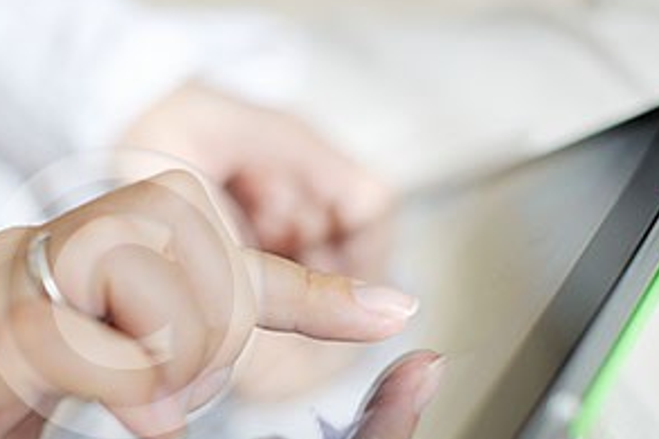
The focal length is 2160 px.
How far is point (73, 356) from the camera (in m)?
0.508
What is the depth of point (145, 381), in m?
0.520
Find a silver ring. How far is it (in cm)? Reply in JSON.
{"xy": [43, 271], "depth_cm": 50.9}
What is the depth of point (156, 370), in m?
0.520
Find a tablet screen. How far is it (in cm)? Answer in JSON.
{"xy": [475, 316], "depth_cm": 57.7}
